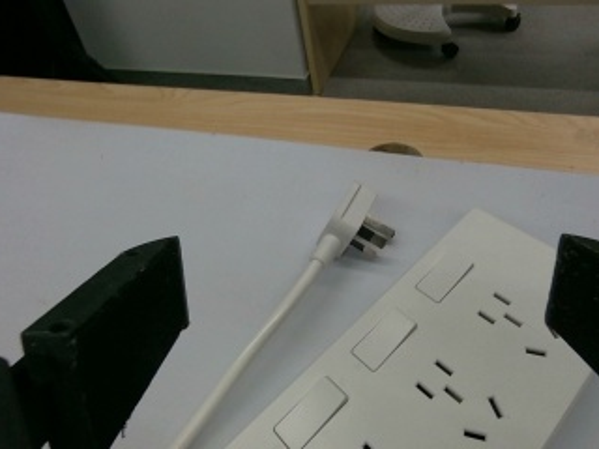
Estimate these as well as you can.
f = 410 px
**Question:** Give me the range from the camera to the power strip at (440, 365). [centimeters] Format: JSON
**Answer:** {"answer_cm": 16.4}

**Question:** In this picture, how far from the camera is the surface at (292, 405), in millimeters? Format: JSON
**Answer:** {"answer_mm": 164}

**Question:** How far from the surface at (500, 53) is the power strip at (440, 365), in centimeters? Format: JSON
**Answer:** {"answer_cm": 173.2}

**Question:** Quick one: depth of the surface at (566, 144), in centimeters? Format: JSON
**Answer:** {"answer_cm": 30.1}

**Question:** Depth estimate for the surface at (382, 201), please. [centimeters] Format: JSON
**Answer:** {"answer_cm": 26.5}

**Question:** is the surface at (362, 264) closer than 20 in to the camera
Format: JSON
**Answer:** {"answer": true}

